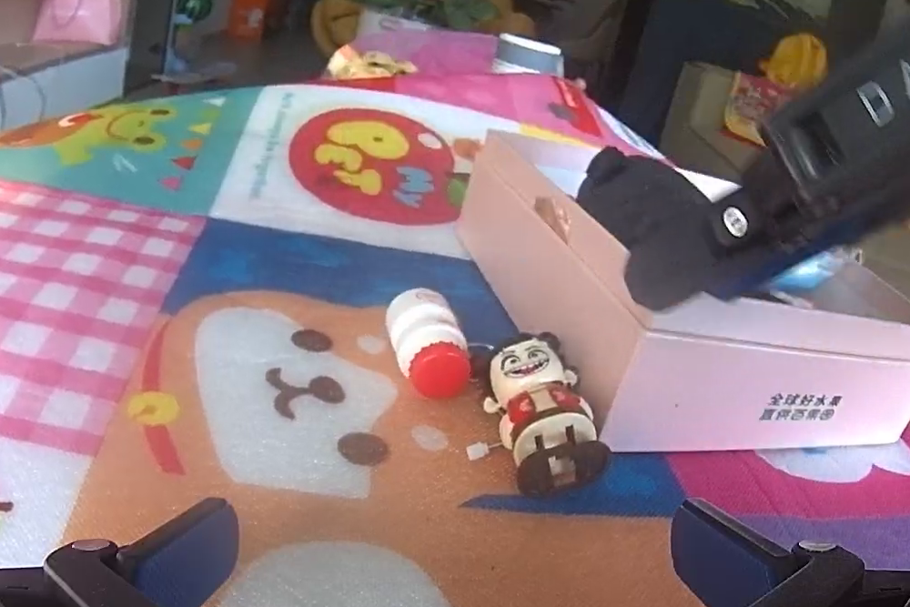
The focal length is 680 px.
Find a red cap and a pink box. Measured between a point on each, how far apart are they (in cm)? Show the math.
Red cap: pixel (439, 372), depth ≈ 23.7 cm
Pink box: pixel (722, 394), depth ≈ 24.2 cm
Gap across the image ≈ 10.6 cm
Depth gap = 24.2 - 23.7 = 0.5 cm
Straight-line distance = sqrt(gap across the image^2 + depth gap^2) = sqrt(10.6^2 + 0.5^2) = 10.6 cm
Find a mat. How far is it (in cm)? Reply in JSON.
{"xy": [85, 283], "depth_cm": 25.2}
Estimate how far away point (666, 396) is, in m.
0.234
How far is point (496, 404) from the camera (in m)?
0.249
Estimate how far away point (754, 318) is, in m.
0.228
